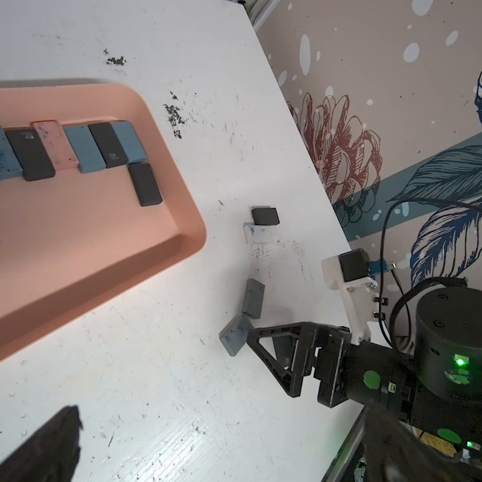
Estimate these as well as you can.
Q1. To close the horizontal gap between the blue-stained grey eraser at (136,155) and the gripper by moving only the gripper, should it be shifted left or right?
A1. left

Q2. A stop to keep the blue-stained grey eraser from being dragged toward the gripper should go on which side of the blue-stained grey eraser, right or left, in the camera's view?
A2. right

